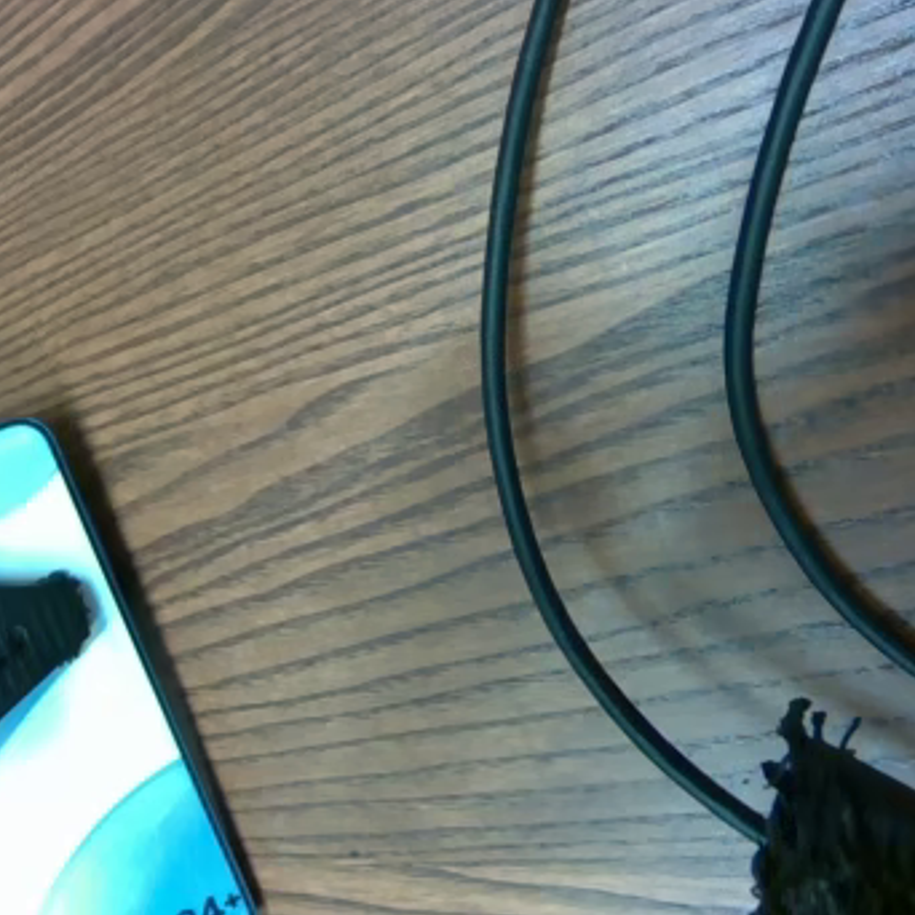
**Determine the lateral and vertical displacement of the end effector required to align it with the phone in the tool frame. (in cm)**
Left by 7.8 centimetres and down by 13.2 centimetres.

